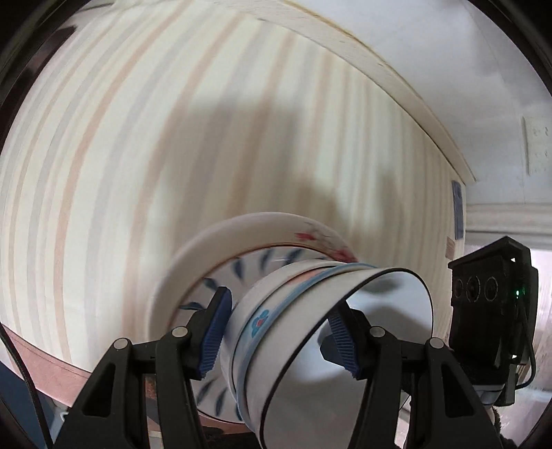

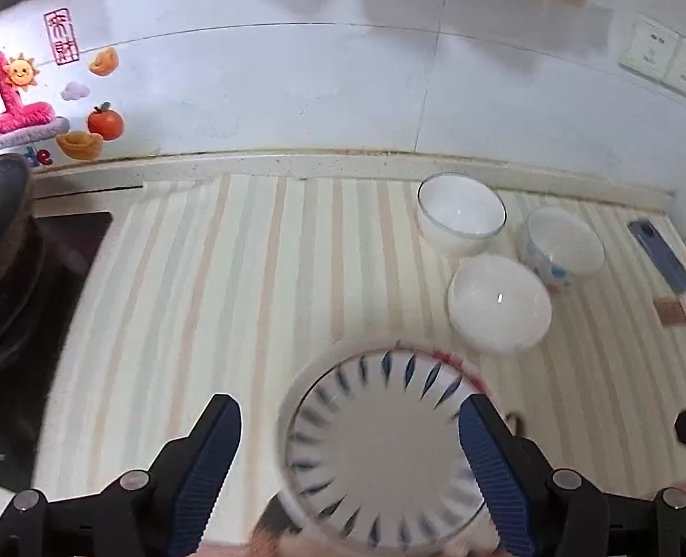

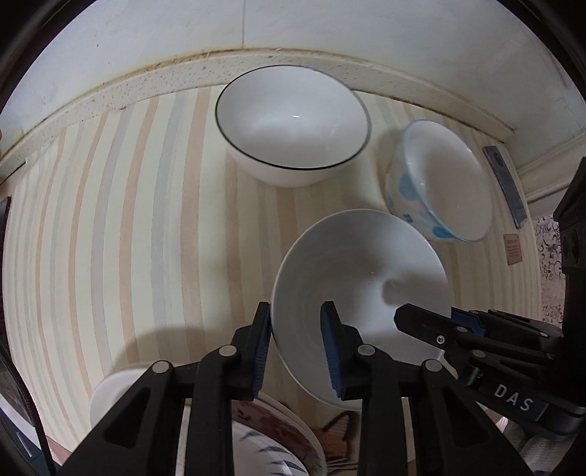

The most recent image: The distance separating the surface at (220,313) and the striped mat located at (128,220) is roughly 12.0 centimeters.
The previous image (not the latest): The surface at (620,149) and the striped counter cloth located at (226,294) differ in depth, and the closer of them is the striped counter cloth located at (226,294).
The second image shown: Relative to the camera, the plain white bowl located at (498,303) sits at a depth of 44.5 centimeters.
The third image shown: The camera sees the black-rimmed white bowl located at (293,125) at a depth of 20.5 centimeters.
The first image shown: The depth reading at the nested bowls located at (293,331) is 7.0 centimeters.
